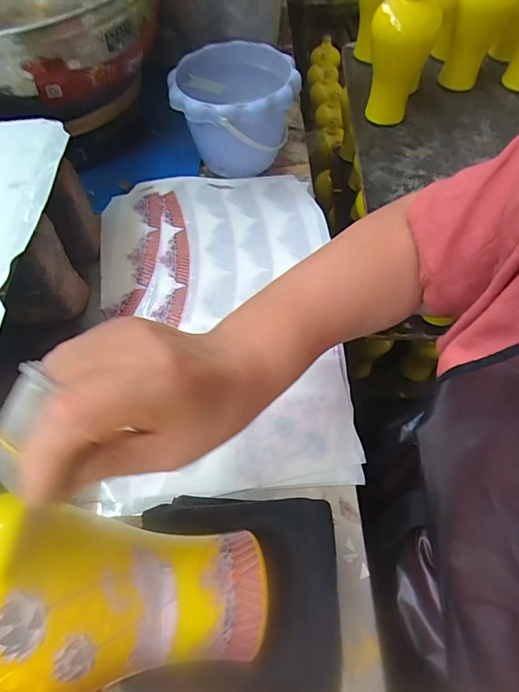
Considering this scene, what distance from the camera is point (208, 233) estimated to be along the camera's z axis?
52.7 centimetres

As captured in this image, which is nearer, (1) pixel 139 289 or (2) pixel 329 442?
(2) pixel 329 442

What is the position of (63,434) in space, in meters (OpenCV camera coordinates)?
(-0.071, 0.032, 0.153)

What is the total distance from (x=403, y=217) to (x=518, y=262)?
0.360 feet

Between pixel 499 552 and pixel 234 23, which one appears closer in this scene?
pixel 499 552

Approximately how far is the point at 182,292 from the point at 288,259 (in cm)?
13.2

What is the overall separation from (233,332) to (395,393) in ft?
2.79

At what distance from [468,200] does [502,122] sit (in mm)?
709

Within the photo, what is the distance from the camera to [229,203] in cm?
54.6

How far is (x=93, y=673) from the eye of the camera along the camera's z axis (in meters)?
0.20

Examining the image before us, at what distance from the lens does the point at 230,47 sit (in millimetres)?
548

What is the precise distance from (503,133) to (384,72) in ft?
0.86

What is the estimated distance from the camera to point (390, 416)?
3.348 feet

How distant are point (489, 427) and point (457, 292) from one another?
4.43 inches

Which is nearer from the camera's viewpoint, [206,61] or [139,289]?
[139,289]

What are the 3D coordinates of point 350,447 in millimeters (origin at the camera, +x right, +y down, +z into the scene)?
(83, 93, 385)

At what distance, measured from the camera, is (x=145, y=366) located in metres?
0.17

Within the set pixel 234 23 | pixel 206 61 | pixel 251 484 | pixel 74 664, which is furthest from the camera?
pixel 234 23

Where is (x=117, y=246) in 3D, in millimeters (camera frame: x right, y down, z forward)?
(-173, -122, 516)

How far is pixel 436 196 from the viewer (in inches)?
11.99

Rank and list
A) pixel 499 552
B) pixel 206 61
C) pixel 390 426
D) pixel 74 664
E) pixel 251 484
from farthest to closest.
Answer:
pixel 206 61
pixel 390 426
pixel 251 484
pixel 499 552
pixel 74 664

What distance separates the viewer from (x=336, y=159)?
116.6 centimetres

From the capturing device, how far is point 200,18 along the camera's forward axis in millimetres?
647
